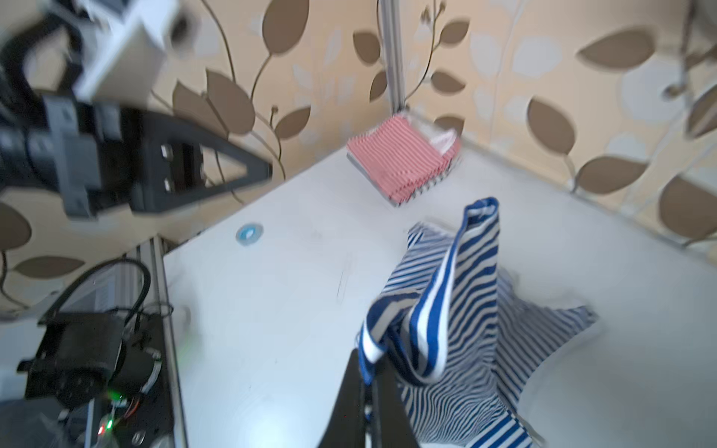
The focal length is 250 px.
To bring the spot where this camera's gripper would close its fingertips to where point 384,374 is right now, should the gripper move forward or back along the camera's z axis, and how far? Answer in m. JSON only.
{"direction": "back", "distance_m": 0.018}

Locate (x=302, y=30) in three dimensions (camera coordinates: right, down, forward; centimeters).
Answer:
(-14.4, -39.4, 55.9)

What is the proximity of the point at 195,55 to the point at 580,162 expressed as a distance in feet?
2.442

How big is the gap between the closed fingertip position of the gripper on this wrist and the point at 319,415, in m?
0.307

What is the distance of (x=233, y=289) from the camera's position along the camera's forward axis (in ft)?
1.552

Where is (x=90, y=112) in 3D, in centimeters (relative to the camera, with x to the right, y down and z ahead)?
(-15.6, -5.6, 14.1)

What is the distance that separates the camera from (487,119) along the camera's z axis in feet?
1.855

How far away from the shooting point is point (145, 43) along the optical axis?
164 millimetres

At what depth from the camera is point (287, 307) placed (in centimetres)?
42.9

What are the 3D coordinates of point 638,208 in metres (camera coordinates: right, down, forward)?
(0.456, -0.017, 0.419)

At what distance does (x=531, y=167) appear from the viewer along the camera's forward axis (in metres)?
0.536

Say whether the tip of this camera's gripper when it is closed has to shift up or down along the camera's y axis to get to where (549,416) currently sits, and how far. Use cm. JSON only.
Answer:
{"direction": "down", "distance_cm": 16.3}

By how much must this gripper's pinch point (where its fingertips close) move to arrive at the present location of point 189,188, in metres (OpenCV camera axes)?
(-0.137, -0.072, 0.101)

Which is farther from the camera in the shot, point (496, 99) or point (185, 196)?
point (496, 99)

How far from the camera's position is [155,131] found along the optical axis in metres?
0.161

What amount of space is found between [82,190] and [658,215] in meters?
0.683

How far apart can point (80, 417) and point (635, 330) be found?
739mm

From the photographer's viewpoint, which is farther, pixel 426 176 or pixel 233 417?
pixel 426 176

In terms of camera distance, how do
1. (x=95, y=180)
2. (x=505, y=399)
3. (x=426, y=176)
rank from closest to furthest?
(x=95, y=180), (x=505, y=399), (x=426, y=176)

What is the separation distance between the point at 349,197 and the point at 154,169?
0.414 m

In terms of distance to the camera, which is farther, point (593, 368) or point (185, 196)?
point (593, 368)

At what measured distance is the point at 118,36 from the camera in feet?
0.495

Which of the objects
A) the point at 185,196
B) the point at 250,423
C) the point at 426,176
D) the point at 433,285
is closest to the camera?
the point at 433,285

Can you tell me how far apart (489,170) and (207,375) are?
624 mm

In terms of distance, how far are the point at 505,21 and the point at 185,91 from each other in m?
0.613

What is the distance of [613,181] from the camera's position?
42.9 centimetres

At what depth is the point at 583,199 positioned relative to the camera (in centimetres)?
46.8
